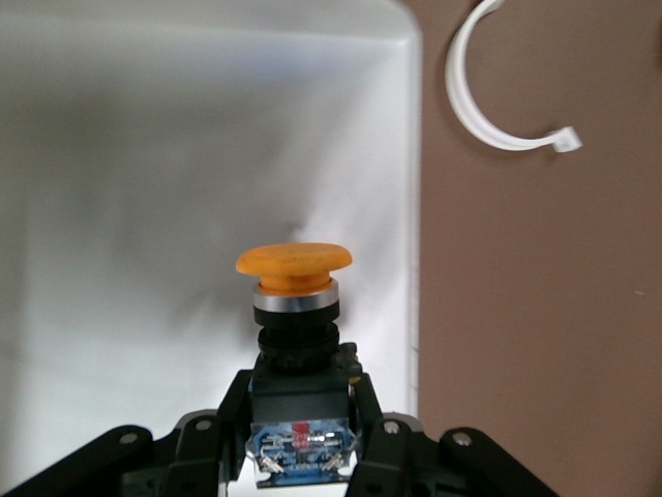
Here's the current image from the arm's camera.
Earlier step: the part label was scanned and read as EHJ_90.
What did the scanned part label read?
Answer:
The part label read EHJ_90.
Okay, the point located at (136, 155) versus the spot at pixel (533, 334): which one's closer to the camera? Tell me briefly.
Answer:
The point located at (136, 155) is closer to the camera.
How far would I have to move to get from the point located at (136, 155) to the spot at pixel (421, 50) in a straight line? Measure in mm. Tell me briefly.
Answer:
Around 332 millimetres.
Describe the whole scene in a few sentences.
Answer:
A black gripper holds a push-button switch with an orange mushroom-shaped cap and a clear blue section at its base. Behind it is a white tray or bin with rounded corners, resting on a plain brown surface. A curved white strip lies on the brown surface at the upper right.
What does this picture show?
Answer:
A black gripper is holding an orange-topped push button over a white tray on a brown surface.
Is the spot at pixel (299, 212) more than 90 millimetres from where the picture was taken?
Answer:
yes
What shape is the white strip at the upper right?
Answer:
A curved, C-like arc
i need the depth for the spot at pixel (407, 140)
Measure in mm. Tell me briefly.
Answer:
Approximately 200 millimetres.
